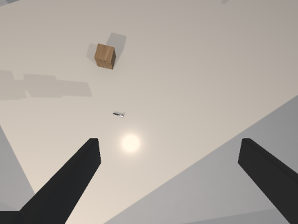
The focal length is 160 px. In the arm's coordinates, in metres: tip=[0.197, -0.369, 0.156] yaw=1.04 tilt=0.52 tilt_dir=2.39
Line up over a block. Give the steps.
Block: pixel (105, 56)
Going straight down, the gripper lands at: (148, 153)
Gap right in the picture ≈ -0.093 m
Gap up in the picture ≈ 0.197 m
Picture right, in the arm's axes = (cos(yaw), sin(yaw)) = (cos(1.04), sin(1.04)) = (0.506, 0.862)
Picture up, in the arm's axes = (-sin(yaw), cos(yaw)) = (-0.862, 0.506)
Move = gap right * picture right + gap up * picture up = -0.093 * (0.506, 0.862) + 0.197 * (-0.862, 0.506) = (-0.217, 0.020) m
New position = tip + move = (0.197, -0.369) + (-0.217, 0.020) = (-0.020, -0.349) m
Length of the move = sqrt((-0.217)^2 + 0.020^2) = 0.218 m
Lined up already (within 0.02 m)? 0.218 >= 0.02, so no
